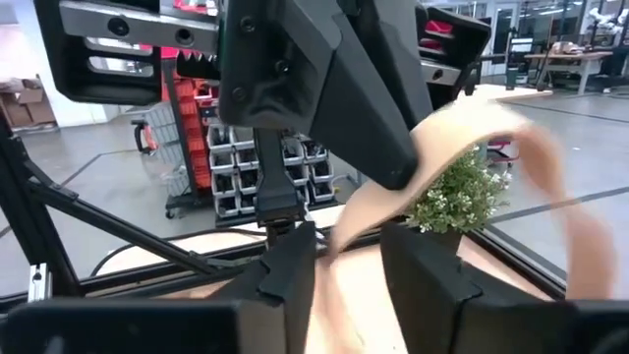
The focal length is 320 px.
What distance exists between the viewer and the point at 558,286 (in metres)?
0.472

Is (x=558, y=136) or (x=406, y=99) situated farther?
(x=558, y=136)

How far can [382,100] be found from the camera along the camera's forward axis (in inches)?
3.30

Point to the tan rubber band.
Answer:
(462, 147)

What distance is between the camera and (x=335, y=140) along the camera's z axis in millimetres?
95

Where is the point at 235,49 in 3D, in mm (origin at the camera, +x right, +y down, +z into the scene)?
(-27, -44, 107)

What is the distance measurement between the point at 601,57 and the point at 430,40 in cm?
705.6

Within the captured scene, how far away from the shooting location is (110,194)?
293.1 centimetres

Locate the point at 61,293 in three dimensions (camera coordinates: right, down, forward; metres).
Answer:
(-0.403, 0.181, 0.497)

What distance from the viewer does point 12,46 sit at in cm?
423.9

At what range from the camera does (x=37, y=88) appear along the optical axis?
175.88 inches

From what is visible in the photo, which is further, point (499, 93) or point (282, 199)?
point (499, 93)

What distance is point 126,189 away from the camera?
300.6 cm

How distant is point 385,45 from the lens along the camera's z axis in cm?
9.9

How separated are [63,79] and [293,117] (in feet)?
0.261

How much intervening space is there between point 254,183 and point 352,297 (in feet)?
5.668

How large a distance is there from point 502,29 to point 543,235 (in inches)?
167.25

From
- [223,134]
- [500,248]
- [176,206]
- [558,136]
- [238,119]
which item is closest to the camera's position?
[238,119]
